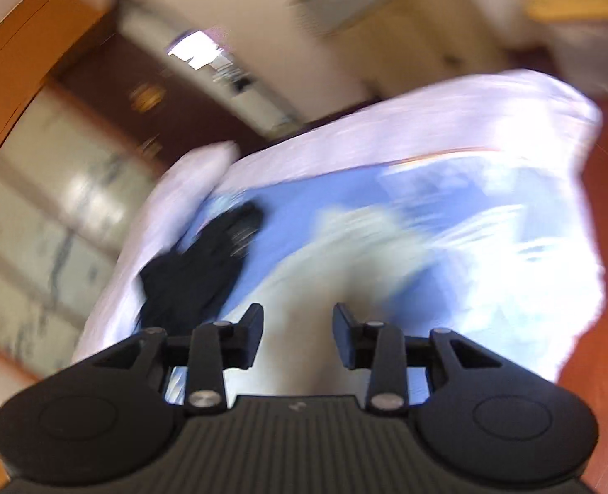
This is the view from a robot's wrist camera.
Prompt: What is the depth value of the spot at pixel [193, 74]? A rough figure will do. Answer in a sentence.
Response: The spot at pixel [193, 74] lies at roughly 236 cm from the camera.

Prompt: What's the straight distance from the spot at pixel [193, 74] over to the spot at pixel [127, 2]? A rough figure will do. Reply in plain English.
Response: Straight-line distance, the spot at pixel [193, 74] to the spot at pixel [127, 2]: 99 cm.

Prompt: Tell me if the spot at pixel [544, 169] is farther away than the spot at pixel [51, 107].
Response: no

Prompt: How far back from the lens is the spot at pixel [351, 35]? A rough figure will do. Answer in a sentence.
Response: The range from the camera to the spot at pixel [351, 35] is 81 cm.

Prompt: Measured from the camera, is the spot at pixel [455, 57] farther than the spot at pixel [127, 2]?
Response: no

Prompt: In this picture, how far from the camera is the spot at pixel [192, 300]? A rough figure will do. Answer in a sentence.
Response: From the lens, the spot at pixel [192, 300] is about 45 cm away.

